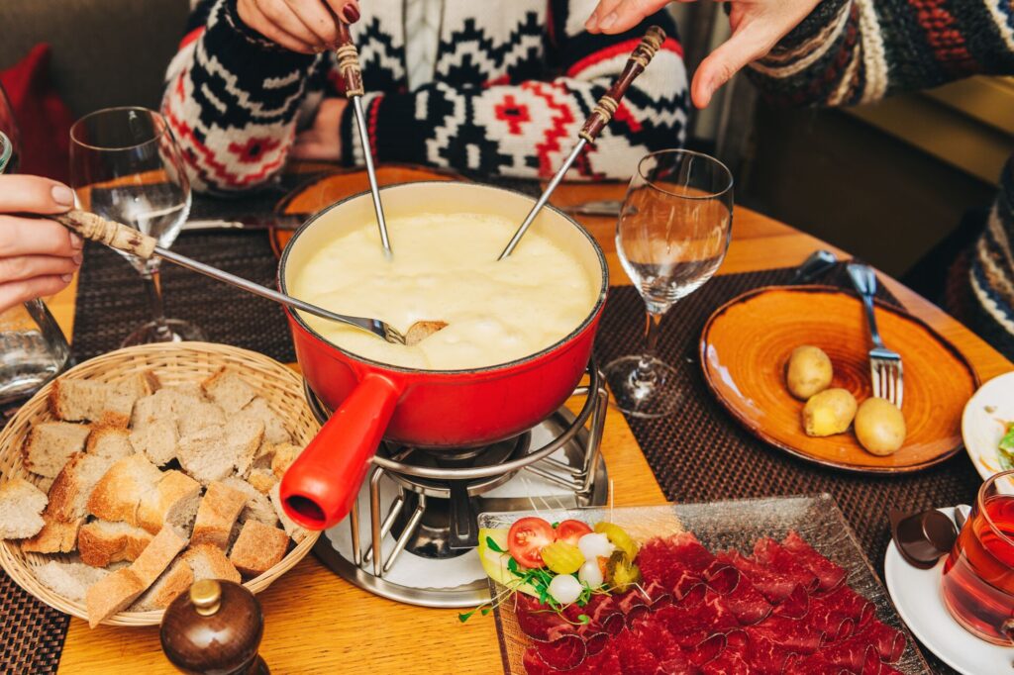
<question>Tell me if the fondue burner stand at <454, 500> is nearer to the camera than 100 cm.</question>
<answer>yes</answer>
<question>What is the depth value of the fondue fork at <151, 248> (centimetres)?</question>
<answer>64.3 cm</answer>
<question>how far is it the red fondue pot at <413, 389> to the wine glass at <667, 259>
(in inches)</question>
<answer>11.1 in</answer>
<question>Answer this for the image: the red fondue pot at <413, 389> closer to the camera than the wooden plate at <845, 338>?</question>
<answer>yes</answer>
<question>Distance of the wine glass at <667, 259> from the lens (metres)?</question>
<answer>0.830 m</answer>
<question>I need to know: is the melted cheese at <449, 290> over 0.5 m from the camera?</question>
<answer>yes</answer>
